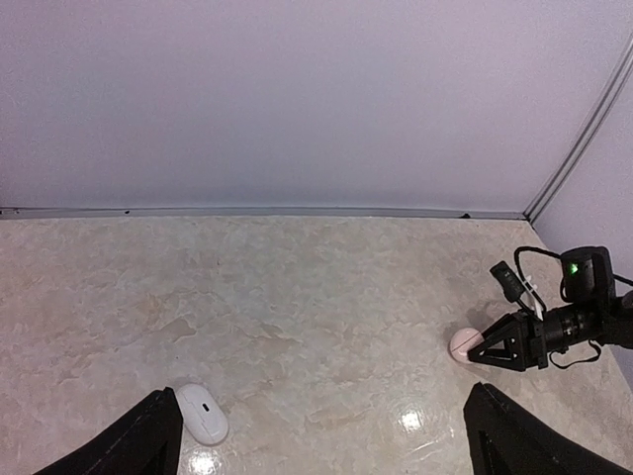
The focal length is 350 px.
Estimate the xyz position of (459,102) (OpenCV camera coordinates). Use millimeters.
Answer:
(235, -224, 518)

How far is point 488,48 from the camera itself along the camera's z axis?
0.448 metres

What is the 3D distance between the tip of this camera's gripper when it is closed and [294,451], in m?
0.279

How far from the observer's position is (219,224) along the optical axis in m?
0.511

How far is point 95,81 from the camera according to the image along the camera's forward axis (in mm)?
354

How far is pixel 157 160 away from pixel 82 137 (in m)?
0.121

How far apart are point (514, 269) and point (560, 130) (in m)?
0.332

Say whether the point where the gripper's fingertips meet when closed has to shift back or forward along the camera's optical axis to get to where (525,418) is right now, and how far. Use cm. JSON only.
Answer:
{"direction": "back", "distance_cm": 2.7}

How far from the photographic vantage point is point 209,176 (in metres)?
0.517

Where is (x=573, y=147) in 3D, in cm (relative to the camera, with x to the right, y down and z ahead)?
(61.2, -21.5, 66.2)

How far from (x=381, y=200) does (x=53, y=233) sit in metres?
0.564

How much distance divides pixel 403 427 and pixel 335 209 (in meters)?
0.383

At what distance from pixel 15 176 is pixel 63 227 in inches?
5.12

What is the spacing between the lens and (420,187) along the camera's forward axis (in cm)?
64.6

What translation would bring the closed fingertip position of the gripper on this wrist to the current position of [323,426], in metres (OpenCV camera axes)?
(0.006, 0.153, 0.248)

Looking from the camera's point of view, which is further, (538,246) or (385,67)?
(538,246)

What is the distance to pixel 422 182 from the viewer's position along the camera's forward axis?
0.639 metres

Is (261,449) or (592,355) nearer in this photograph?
(261,449)

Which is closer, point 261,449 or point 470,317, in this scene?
point 261,449

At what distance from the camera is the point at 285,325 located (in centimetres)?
42.1

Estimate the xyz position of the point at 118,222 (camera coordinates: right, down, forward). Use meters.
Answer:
(-0.296, -0.023, 0.463)

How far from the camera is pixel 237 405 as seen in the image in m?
0.335

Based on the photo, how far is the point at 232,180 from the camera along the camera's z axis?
53.4 cm

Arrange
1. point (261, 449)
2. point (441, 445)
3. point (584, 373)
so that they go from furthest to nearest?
1. point (584, 373)
2. point (441, 445)
3. point (261, 449)

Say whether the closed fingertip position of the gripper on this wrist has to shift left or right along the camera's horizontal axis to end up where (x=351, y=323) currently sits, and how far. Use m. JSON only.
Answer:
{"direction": "right", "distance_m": 0.043}

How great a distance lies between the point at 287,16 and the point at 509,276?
1.415ft

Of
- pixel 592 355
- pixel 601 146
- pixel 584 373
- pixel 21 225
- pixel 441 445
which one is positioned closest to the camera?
pixel 441 445
